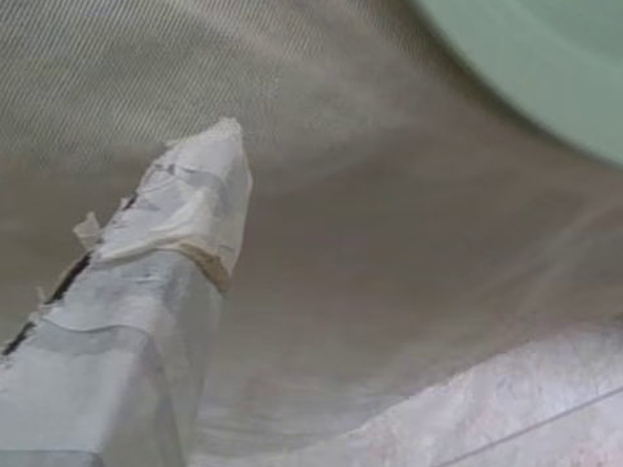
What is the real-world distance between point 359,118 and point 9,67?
0.219ft

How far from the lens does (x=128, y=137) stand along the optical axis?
0.18 metres

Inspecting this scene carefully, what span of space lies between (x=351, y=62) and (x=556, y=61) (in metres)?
0.04

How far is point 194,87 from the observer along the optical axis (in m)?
0.18

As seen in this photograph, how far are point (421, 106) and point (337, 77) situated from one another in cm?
1.9

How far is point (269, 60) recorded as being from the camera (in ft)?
0.56

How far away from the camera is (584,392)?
769mm

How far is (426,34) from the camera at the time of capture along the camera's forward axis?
0.17 metres

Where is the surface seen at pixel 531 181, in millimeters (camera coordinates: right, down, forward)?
(53, -13, 199)

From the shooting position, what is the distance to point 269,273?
22.5 cm

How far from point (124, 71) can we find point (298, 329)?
10.5cm

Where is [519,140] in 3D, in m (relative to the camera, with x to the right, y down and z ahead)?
(0.047, -0.021, 0.188)

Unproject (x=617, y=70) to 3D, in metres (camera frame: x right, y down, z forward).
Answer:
(0.069, -0.037, 0.185)

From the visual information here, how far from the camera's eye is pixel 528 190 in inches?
7.94

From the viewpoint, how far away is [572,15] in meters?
0.18

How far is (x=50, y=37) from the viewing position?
0.17 meters
